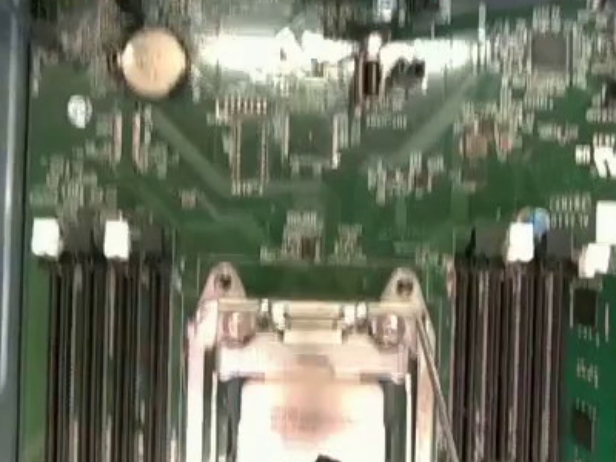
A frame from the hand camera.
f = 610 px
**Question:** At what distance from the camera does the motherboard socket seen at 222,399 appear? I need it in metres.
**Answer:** About 0.183 metres.

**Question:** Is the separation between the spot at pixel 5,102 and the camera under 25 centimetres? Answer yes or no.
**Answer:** Yes.

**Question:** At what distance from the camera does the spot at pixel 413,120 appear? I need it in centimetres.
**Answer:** About 19.4 centimetres.

